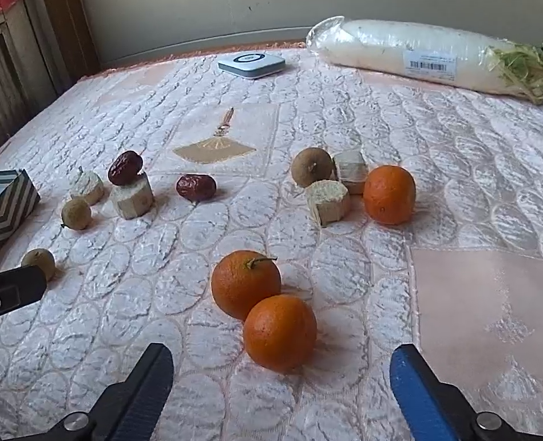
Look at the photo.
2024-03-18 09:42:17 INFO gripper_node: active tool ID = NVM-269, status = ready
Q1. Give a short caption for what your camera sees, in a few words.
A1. Assorted produce on a quilted cloth

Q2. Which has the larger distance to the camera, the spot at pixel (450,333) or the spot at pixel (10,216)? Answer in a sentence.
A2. The spot at pixel (10,216) lies farther out.

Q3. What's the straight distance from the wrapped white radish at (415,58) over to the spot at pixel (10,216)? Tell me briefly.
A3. roughly 43.1 centimetres

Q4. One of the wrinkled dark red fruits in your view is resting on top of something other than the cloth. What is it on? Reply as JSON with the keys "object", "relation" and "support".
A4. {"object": "wrinkled dark red fruit", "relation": "on", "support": "pale chunky piece"}

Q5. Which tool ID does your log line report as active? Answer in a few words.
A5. NVM-269

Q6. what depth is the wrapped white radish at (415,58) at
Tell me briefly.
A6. Somewhere near 34.0 centimetres.

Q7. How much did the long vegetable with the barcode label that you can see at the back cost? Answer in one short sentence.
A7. I can't tell its price from the photo.

